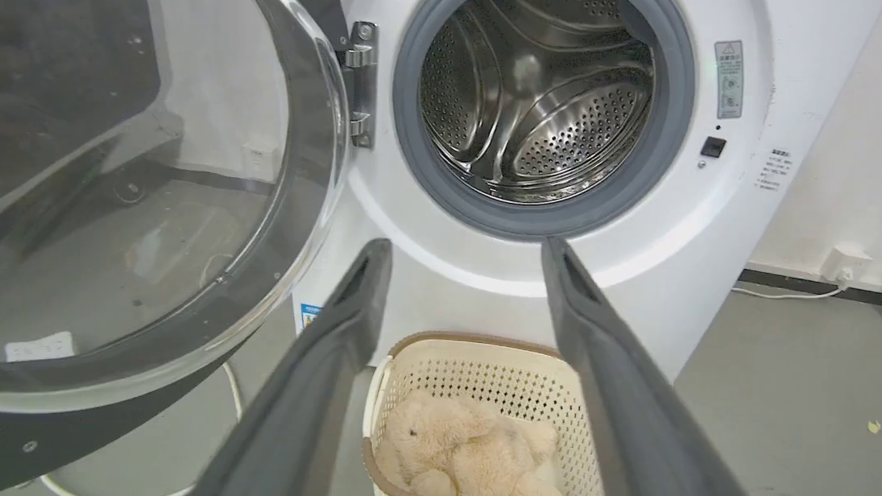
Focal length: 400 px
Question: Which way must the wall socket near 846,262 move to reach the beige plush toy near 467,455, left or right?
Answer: Left.

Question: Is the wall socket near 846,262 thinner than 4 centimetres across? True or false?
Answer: False.

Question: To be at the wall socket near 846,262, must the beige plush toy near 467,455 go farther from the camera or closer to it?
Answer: Farther.

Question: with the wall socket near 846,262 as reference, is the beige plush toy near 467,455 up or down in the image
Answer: Down.

